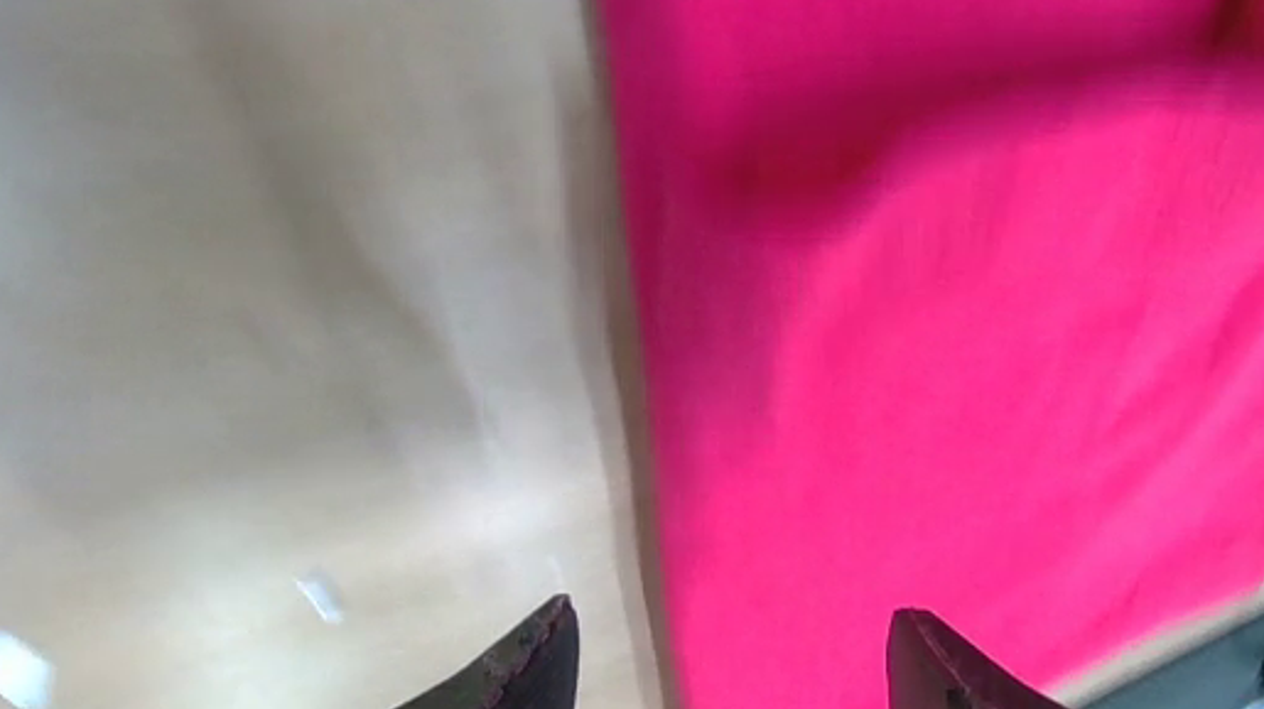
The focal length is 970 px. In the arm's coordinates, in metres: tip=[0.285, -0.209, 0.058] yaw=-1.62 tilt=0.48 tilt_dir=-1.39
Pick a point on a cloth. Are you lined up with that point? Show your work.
Cloth: at (1044, 217)
Where the gripper would land: (622, 434)
Gap right in the picture ≈ 0.074 m
Gap up in the picture ≈ 0.036 m
Picture right, in the arm's axes = (cos(yaw), sin(yaw)) = (cos(-1.62), sin(-1.62)) = (-0.049, -0.999)
Picture up, in the arm's axes = (-sin(yaw), cos(yaw)) = (0.999, -0.049)
Move = gap right · picture right + gap up · picture up = 0.074 · (-0.049, -0.999) + 0.036 · (0.999, -0.049) = (0.032, -0.076) m
Target = tip + move = (0.285, -0.209) + (0.032, -0.076) = (0.317, -0.285) m
Length of the move = √(0.032² + (-0.076)²) = 0.082 m
Lined up (within 0.02 m)? 0.082 ≥ 0.02, so no
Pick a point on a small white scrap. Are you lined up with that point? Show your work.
Small white scrap: at (8, 666)
Where the gripper would land: (622, 434)
Gap right in the picture ≈ -0.106 m
Gap up in the picture ≈ -0.009 m
Picture right, in the arm's axes = (cos(yaw), sin(yaw)) = (cos(-1.62), sin(-1.62)) = (-0.049, -0.999)
Picture up, in the arm's axes = (-sin(yaw), cos(yaw)) = (0.999, -0.049)
Move = gap right · picture right + gap up · picture up = -0.106 · (-0.049, -0.999) + (-0.009) · (0.999, -0.049) = (-0.004, 0.106) m
Target = tip + move = (0.285, -0.209) + (-0.004, 0.106) = (0.281, -0.103) m
Length of the move = √((-0.004)² + 0.106²) = 0.106 m
Lined up (within 0.02 m)? 0.106 ≥ 0.02, so no
